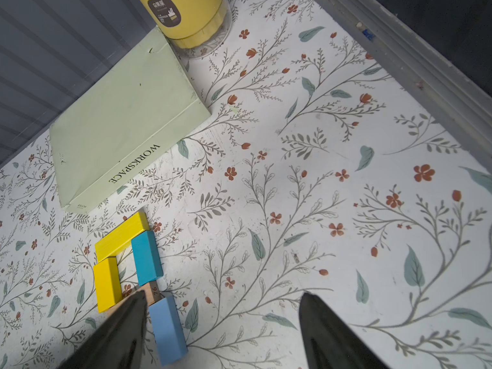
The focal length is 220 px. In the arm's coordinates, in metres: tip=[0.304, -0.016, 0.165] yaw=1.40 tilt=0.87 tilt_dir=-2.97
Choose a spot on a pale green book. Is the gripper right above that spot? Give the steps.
Pale green book: at (141, 108)
Where the gripper would land: (280, 282)
Gap right in the picture: about -0.183 m
Gap up in the picture: about 0.223 m
Picture right, in the arm's axes = (cos(yaw), sin(yaw)) = (cos(1.40), sin(1.40)) = (0.170, 0.985)
Picture up, in the arm's axes = (-sin(yaw), cos(yaw)) = (-0.985, 0.170)
Move = gap right * picture right + gap up * picture up = -0.183 * (0.170, 0.985) + 0.223 * (-0.985, 0.170) = (-0.251, -0.142) m
Goal = tip + move = (0.304, -0.016) + (-0.251, -0.142) = (0.053, -0.158) m
Length of the move = sqrt((-0.251)^2 + (-0.142)^2) = 0.288 m
Lined up (within 0.02 m)? 0.288 >= 0.02, so no
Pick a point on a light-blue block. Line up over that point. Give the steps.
Light-blue block: at (162, 310)
Where the gripper would land: (280, 282)
Gap right in the picture: about -0.138 m
Gap up in the picture: about -0.033 m
Picture right, in the arm's axes = (cos(yaw), sin(yaw)) = (cos(1.40), sin(1.40)) = (0.170, 0.985)
Picture up, in the arm's axes = (-sin(yaw), cos(yaw)) = (-0.985, 0.170)
Move = gap right * picture right + gap up * picture up = -0.138 * (0.170, 0.985) + (-0.033) * (-0.985, 0.170) = (0.009, -0.142) m
Goal = tip + move = (0.304, -0.016) + (0.009, -0.142) = (0.313, -0.158) m
Length of the move = sqrt(0.009^2 + (-0.142)^2) = 0.142 m
Lined up to begin with (within 0.02 m)? 0.142 >= 0.02, so no
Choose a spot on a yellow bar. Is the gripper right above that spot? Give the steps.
Yellow bar: at (109, 247)
Where the gripper would land: (280, 282)
Gap right in the picture: about -0.241 m
Gap up in the picture: about 0.037 m
Picture right, in the arm's axes = (cos(yaw), sin(yaw)) = (cos(1.40), sin(1.40)) = (0.170, 0.985)
Picture up, in the arm's axes = (-sin(yaw), cos(yaw)) = (-0.985, 0.170)
Move = gap right * picture right + gap up * picture up = -0.241 * (0.170, 0.985) + 0.037 * (-0.985, 0.170) = (-0.077, -0.231) m
Goal = tip + move = (0.304, -0.016) + (-0.077, -0.231) = (0.227, -0.247) m
Length of the move = sqrt((-0.077)^2 + (-0.231)^2) = 0.243 m
Lined up (within 0.02 m)? 0.243 >= 0.02, so no
